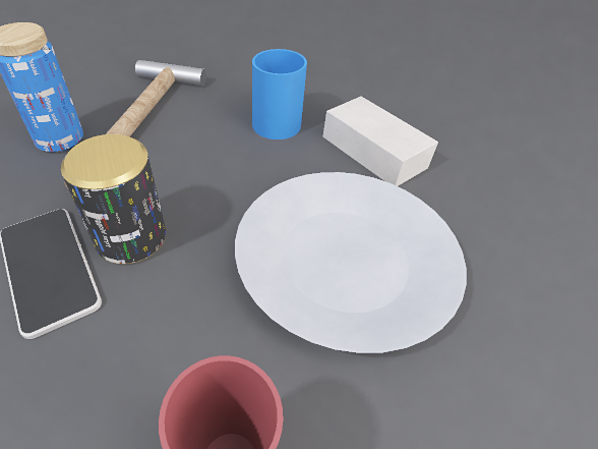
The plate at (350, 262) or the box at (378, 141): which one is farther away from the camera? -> The box, by depth.
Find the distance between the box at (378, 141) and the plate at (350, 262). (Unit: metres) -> Close to 0.164 metres.
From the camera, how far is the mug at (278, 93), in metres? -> Looks like 0.509 metres.
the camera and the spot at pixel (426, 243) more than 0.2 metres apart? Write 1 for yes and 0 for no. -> 1
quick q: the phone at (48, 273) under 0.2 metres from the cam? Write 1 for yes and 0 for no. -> 0
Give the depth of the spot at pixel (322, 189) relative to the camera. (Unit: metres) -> Roughly 0.477 metres from the viewpoint.
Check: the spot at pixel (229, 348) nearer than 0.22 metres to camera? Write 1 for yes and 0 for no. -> 0
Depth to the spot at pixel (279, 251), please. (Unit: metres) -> Depth: 0.422 metres.
